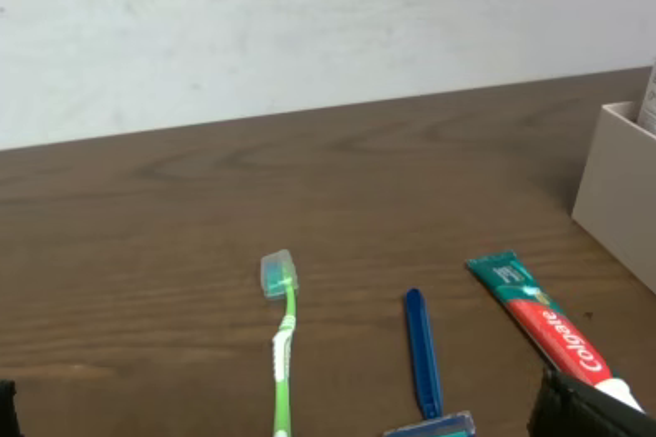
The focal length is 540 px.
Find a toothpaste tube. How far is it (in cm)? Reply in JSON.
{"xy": [499, 270], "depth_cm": 35.1}
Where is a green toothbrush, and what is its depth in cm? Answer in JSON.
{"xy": [278, 265], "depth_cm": 37.3}
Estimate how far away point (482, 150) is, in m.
0.514
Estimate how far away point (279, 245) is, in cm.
41.3
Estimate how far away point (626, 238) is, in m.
0.354
